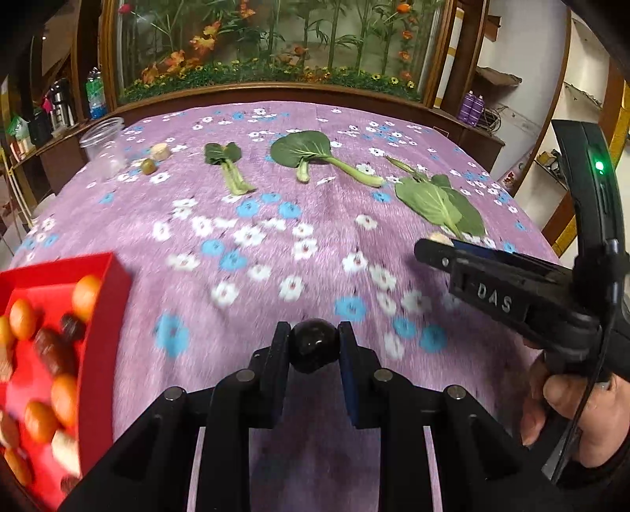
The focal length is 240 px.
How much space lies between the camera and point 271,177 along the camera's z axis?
0.879 ft

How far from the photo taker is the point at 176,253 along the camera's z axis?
0.585 ft

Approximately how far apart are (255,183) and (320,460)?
25.9 cm

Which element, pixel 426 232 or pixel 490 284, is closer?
pixel 490 284

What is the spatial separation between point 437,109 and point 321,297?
1.584 meters

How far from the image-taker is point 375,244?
0.210m

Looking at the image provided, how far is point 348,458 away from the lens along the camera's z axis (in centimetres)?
10.1

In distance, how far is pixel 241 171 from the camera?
0.893 feet

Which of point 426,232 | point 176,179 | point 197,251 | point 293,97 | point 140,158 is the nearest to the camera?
point 197,251

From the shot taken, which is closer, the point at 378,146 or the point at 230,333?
the point at 230,333

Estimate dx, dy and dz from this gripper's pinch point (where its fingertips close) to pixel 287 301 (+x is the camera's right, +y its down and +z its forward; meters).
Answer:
(-0.018, -0.010, 0.034)

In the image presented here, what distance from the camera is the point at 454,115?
1109mm

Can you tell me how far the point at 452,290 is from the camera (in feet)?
0.346

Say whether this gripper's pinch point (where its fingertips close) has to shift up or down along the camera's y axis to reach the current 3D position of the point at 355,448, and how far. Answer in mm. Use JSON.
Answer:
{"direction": "down", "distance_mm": 67}

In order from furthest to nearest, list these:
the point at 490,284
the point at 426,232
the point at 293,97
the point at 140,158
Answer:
the point at 293,97 → the point at 140,158 → the point at 426,232 → the point at 490,284

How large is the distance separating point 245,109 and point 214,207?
1.271 ft

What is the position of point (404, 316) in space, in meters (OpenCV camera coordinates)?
(0.067, 0.038, 0.167)

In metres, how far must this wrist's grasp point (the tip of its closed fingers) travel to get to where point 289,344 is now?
0.025

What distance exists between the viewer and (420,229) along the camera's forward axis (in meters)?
0.232

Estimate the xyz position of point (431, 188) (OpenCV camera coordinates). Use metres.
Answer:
(0.147, -0.096, 0.268)

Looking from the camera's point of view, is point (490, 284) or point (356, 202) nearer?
point (490, 284)

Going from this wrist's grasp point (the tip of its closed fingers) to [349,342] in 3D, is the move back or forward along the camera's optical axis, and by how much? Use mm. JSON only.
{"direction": "back", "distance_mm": 31}

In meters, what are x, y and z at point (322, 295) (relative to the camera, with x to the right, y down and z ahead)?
(0.005, 0.021, 0.171)

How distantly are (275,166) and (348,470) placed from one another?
1.027 feet

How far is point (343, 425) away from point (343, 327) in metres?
0.061

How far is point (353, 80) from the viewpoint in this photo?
0.995m

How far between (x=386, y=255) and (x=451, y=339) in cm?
9.0
